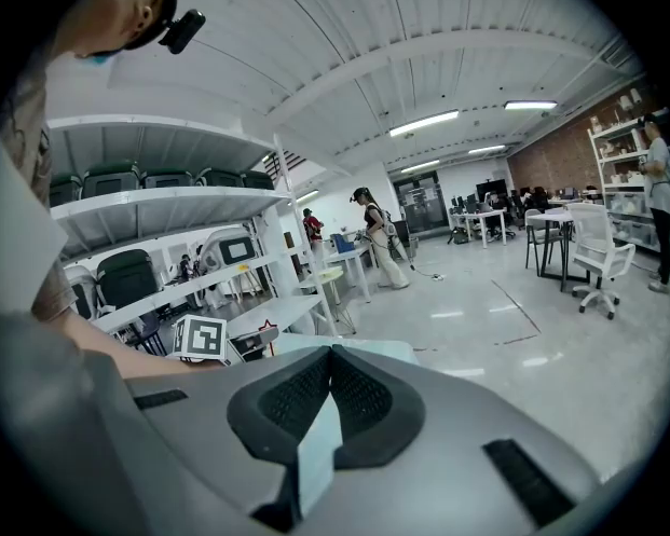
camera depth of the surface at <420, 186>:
4.5 metres
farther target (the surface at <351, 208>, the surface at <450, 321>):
the surface at <351, 208>
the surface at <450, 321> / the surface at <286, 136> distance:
3.3 metres
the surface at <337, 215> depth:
4.9 metres
